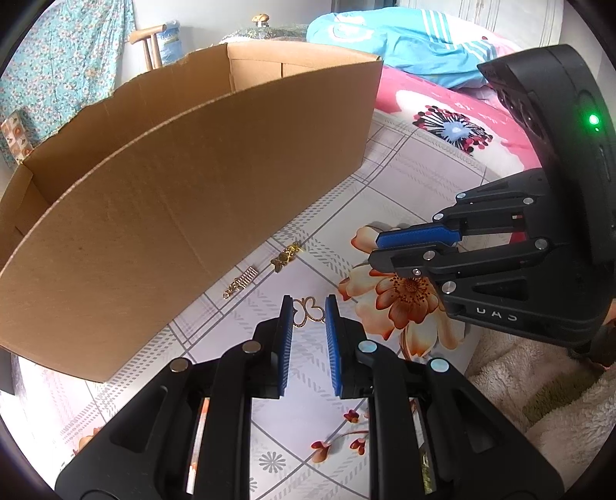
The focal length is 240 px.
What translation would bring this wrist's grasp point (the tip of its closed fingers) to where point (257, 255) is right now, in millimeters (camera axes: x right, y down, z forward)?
(-37, -27, 36)

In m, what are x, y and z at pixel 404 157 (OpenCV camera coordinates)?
(0.101, -0.094, 0.229)

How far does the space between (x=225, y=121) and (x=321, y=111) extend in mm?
65

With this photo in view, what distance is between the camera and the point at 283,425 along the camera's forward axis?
104 mm

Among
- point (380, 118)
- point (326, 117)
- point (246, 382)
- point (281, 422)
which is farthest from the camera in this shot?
point (380, 118)

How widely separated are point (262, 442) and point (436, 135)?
376 mm

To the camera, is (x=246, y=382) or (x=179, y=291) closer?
(x=246, y=382)

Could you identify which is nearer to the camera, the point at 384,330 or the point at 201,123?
the point at 201,123

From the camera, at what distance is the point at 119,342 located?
9.8 cm

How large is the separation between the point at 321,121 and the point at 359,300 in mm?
116

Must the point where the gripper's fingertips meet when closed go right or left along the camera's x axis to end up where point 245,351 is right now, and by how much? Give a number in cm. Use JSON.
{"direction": "left", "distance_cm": 2.2}

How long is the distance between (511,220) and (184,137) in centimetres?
17.3

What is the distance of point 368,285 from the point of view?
0.513 feet

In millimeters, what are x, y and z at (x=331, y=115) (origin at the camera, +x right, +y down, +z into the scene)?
(14, -81, 133)

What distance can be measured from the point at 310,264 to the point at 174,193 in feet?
0.340

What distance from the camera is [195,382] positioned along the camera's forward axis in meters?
0.062

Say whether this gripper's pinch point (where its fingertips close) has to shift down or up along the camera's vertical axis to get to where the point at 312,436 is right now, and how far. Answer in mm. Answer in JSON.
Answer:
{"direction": "down", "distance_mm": 73}

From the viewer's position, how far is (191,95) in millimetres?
229

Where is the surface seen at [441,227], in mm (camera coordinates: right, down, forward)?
(81, -11, 129)

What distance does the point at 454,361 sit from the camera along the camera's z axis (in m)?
0.123

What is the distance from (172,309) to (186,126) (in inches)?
4.34

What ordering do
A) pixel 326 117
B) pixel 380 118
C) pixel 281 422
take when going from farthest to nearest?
pixel 380 118 → pixel 326 117 → pixel 281 422

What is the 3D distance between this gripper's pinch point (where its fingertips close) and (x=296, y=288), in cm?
2.5

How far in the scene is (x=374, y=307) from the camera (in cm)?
14.7

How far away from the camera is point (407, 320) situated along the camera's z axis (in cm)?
14.2

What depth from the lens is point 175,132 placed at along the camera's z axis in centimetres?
6.7
